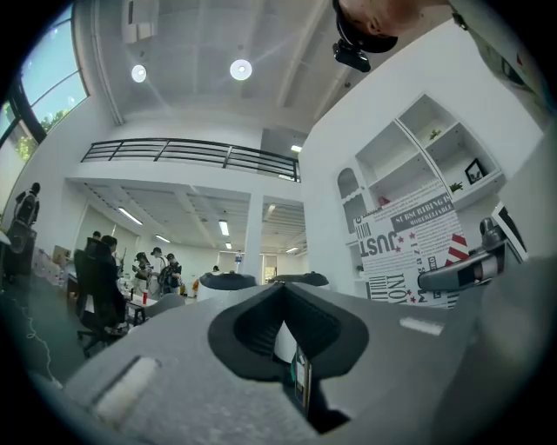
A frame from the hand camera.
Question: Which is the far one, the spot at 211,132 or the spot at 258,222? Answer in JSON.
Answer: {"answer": "spot at 211,132"}

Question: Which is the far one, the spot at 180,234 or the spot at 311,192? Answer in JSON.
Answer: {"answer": "spot at 180,234"}

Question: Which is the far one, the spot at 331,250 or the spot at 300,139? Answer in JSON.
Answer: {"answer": "spot at 300,139"}

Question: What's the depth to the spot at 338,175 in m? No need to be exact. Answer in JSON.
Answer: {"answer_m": 1.1}

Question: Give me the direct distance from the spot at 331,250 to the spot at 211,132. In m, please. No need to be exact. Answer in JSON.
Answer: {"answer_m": 3.9}

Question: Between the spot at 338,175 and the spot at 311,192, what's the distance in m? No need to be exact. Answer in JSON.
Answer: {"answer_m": 1.1}

